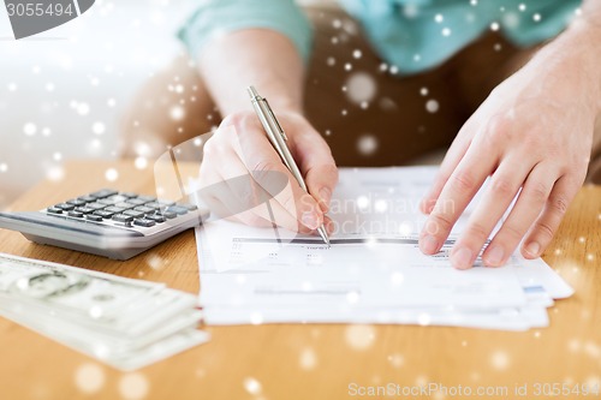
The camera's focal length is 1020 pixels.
What's the distance from my viewpoint to point <230, 192>? [inches] Leave out the unit.
29

What's the distance from my viewpoint to the pen? [inches] Leave out the unit.
28

How far is point <385, 226> from where the picture was taken? [inches] Leave out the unit.
29

is point <573, 36> closer than 20 inches to the camera
(Y/N)
N

Now find how far the pen at <279, 143> is from point <573, 154>. [inches] Leave out the unit.
8

Please report the distance between the lens and point <573, 154>. [inches] Leave out the unit.
28

Using depth, how far is point <385, 226> from point <573, 36>? [inches] Leave out the unit.
9

